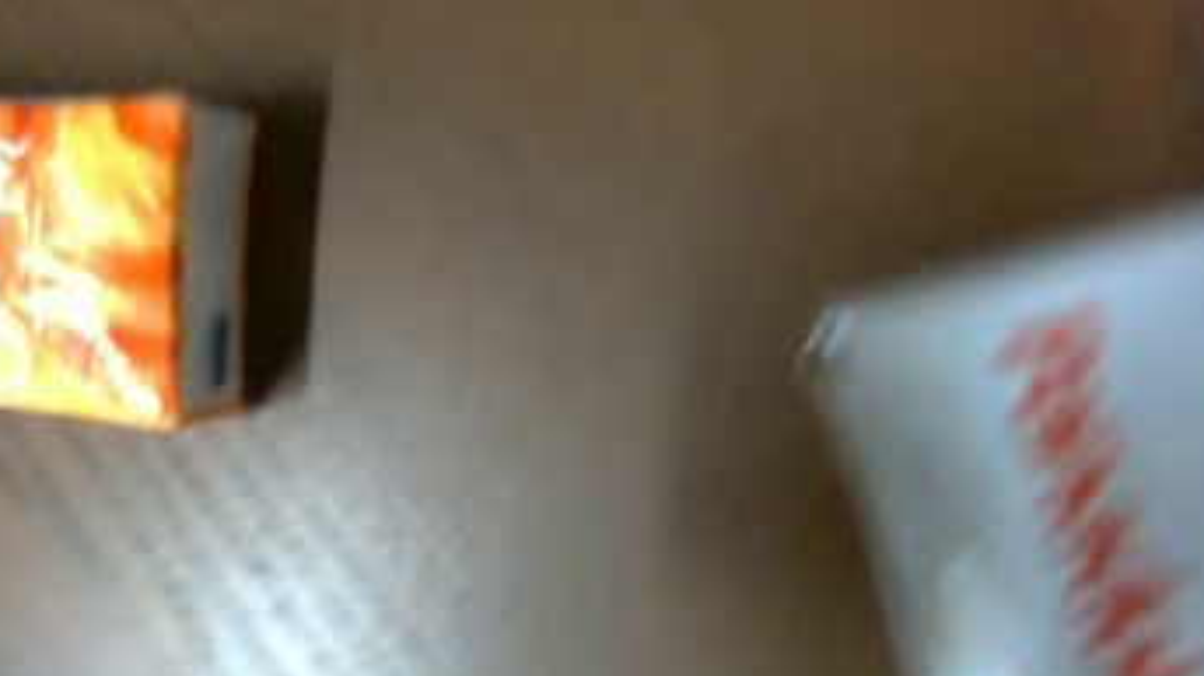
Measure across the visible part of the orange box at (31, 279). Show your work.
True span ≈ 4.8 cm
Endpoints: (27, 407), (37, 103)
Span in the image = sqrt((37 - 27)^2 + (407 - 103)^2) = 304 px
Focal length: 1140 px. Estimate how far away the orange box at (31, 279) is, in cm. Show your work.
Distance from the camera = focal length * true span / span in the image = 1140 * 4.8 / 304 = 18.0 cm
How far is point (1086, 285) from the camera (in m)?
0.156
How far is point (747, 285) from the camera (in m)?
0.177
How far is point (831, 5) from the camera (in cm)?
17.1
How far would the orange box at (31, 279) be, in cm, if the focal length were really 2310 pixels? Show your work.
Distance from the camera = focal length * true span / span in the image = 2310 * 4.8 / 304 = 36.5 cm
